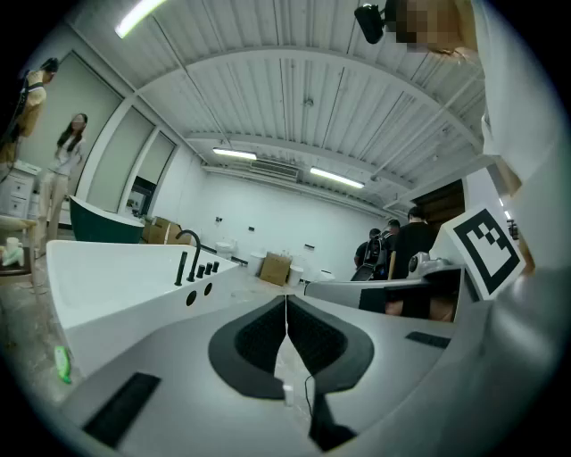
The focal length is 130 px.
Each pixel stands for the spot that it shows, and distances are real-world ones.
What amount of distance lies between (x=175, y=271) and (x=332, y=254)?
366.5 centimetres

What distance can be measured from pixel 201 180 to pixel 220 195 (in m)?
0.945

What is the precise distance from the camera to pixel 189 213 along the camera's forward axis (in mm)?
3884

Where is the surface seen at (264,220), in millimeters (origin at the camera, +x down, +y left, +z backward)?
(-245, 609, -3931)

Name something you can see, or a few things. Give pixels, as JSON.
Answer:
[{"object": "tub", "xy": [107, 286]}]

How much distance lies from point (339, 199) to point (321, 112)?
2329mm

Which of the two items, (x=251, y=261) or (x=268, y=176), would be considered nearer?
(x=251, y=261)

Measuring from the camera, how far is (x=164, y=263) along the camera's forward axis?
79.1cm

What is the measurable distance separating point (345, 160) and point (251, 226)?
299.9 centimetres

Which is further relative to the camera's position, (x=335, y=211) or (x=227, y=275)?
(x=335, y=211)

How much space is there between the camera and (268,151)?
115.08 inches

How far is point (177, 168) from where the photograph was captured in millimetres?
2925

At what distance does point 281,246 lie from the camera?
3.821 meters

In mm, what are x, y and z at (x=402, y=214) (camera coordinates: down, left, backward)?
(-415, -3352, -3107)

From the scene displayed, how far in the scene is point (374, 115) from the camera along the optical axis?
129.8 cm

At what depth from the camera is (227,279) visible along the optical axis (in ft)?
4.070

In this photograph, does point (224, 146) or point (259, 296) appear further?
point (224, 146)

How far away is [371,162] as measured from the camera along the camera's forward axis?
2.219 metres
